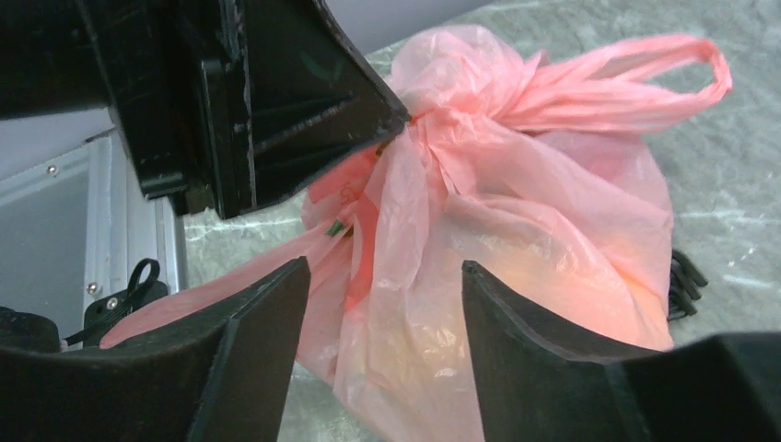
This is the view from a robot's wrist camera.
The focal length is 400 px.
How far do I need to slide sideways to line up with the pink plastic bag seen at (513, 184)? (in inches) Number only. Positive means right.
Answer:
2.4
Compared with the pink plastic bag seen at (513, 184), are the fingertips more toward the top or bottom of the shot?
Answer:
bottom
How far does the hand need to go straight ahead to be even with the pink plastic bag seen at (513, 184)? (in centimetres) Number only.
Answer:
5.6
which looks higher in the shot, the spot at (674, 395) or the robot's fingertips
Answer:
the robot's fingertips
